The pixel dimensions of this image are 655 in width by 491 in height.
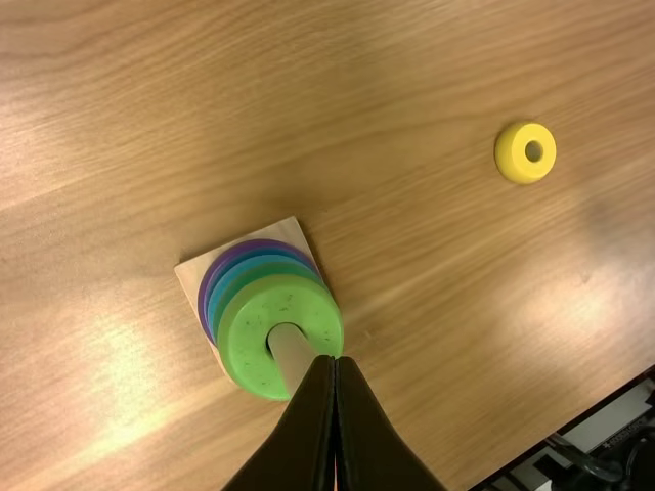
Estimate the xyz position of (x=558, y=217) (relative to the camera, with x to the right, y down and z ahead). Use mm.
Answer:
(199, -23, 348)

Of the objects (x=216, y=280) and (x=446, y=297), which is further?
(x=446, y=297)

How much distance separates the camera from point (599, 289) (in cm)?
36.5

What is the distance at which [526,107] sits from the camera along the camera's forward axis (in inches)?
13.14

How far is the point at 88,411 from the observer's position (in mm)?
254

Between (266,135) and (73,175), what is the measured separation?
0.123 m

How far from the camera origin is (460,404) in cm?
32.9

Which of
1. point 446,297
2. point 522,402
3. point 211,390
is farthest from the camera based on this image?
point 522,402

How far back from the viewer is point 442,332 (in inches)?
12.66

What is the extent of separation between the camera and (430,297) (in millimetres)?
317

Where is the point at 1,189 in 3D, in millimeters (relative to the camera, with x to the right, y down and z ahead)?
(-195, -32, 235)

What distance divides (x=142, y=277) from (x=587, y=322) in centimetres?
37.6

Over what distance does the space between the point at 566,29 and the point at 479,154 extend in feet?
0.464

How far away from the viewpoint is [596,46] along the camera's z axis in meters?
0.351

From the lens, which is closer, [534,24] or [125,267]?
[125,267]

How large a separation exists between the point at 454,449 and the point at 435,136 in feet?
0.937

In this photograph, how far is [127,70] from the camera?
250mm
